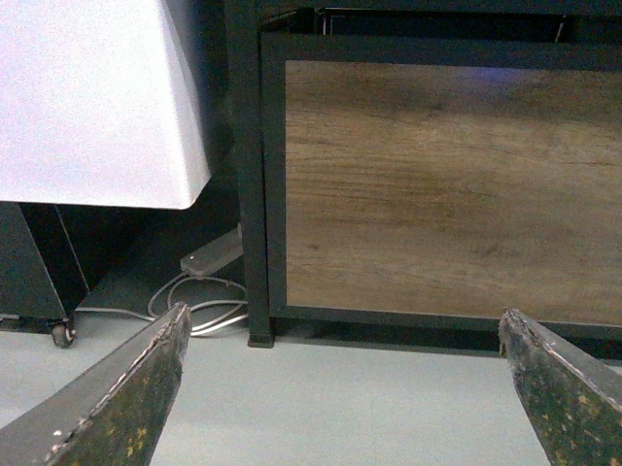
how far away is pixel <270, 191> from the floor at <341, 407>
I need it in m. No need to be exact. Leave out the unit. 0.39
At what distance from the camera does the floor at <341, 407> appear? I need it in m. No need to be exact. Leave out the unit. 0.65
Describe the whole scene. Two textured gripper fingers reach in from the lower corners over a plain, pale grey floor. Ahead of them is a dark-framed piece of furniture with a brown wood-grain panel. On the left, a large white object hangs in front of a dark area, with a small caster, light-coloured cables and what looks like a power strip below it.
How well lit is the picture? The light is rather dim, with deep shadow behind and beneath the dark furniture.
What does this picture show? It shows a wood-grain panel in a dark frame standing on a pale grey floor, with a white object and some cables to the left and two gripper fingers at the bottom.
